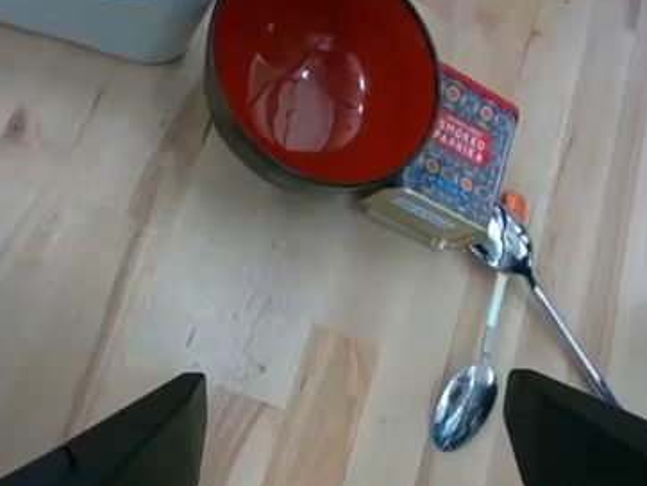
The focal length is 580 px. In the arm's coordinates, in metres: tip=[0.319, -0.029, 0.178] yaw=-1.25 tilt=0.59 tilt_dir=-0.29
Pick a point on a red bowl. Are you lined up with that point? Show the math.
Red bowl: at (319, 74)
Where the gripper would land: (189, 375)
Offset right in the picture ≈ 0.056 m
Offset up in the picture ≈ 0.151 m
Picture right, in the arm's axes = (cos(yaw), sin(yaw)) = (cos(-1.25), sin(-1.25)) = (0.315, -0.949)
Picture up, in the arm's axes = (-sin(yaw), cos(yaw)) = (0.949, 0.315)
Move = offset right * picture right + offset up * picture up = 0.056 * (0.315, -0.949) + 0.151 * (0.949, 0.315) = (0.161, -0.006) m
Goal = tip + move = (0.319, -0.029) + (0.161, -0.006) = (0.480, -0.035) m
Length of the move = sqrt(0.161^2 + (-0.006)^2) = 0.161 m
Lined up (within 0.02 m)? 0.161 >= 0.02, so no
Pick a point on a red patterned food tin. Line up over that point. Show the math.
Red patterned food tin: at (454, 145)
Where the gripper would land: (189, 375)
Offset right in the picture ≈ 0.130 m
Offset up in the picture ≈ 0.121 m
Picture right, in the arm's axes = (cos(yaw), sin(yaw)) = (cos(-1.25), sin(-1.25)) = (0.315, -0.949)
Picture up, in the arm's axes = (-sin(yaw), cos(yaw)) = (0.949, 0.315)
Move = offset right * picture right + offset up * picture up = 0.130 * (0.315, -0.949) + 0.121 * (0.949, 0.315) = (0.156, -0.085) m
Goal = tip + move = (0.319, -0.029) + (0.156, -0.085) = (0.475, -0.114) m
Length of the move = sqrt(0.156^2 + (-0.085)^2) = 0.178 m
Lined up to begin with (within 0.02 m)? 0.178 >= 0.02, so no
